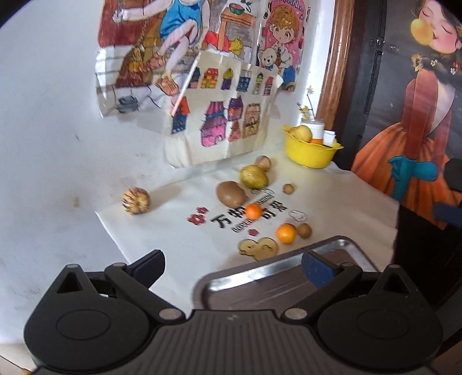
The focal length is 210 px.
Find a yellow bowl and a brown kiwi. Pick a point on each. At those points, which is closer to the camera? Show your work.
Yellow bowl: at (310, 150), depth ≈ 62.5 cm
Brown kiwi: at (231, 194), depth ≈ 41.5 cm
Compare the depths: 41.5 < 62.5
Closer to the camera: brown kiwi
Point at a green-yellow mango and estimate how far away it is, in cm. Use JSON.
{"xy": [254, 176], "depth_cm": 49.5}
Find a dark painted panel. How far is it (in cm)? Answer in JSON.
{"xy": [404, 115], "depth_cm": 64.7}
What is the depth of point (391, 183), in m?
0.793
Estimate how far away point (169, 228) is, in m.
0.362
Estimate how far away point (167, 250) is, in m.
0.319
